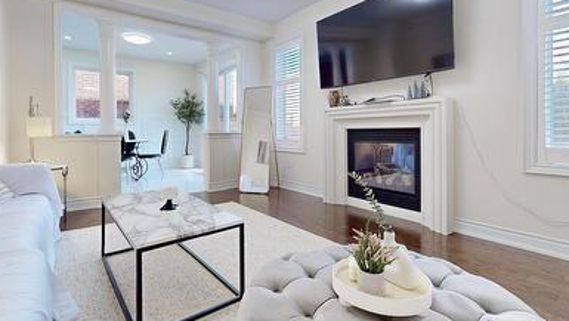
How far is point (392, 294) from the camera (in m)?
0.898
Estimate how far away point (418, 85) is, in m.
3.025
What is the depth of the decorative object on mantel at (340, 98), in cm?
392.4
